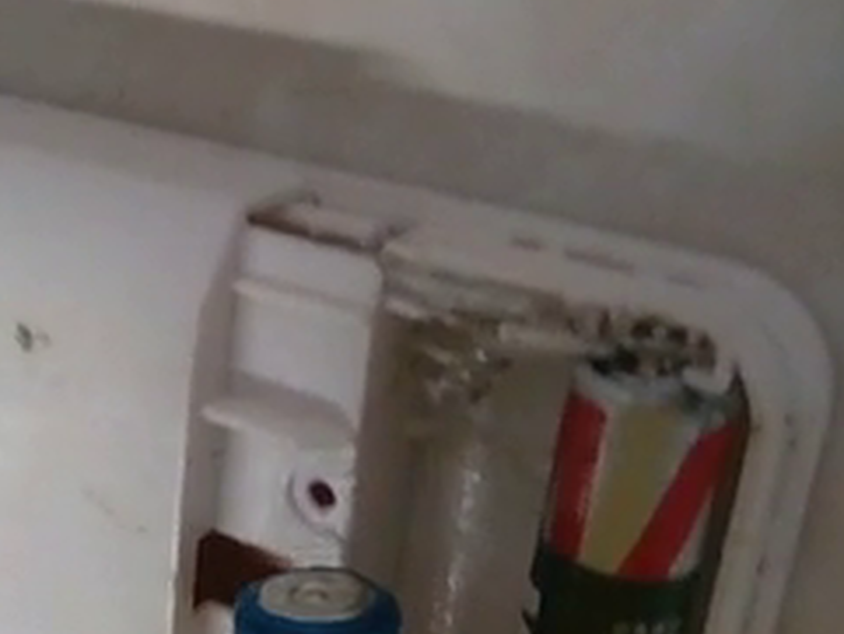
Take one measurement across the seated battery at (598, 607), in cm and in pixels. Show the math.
Real span ≈ 1.1 cm
Opposite edges: (532, 593), (706, 632)
Apparent span = √((706 − 532)² + (632 − 593)²) = 178 px
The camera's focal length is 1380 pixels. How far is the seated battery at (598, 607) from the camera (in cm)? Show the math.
Distance = focal length × real span / apparent span = 1380 × 1.1 / 178 = 8.5 cm
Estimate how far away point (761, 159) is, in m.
0.084
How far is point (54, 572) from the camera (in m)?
0.099
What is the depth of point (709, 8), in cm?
8.4
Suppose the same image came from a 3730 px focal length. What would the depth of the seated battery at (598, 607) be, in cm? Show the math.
Distance = focal length × real span / apparent span = 3730 × 1.1 / 178 = 23.1 cm
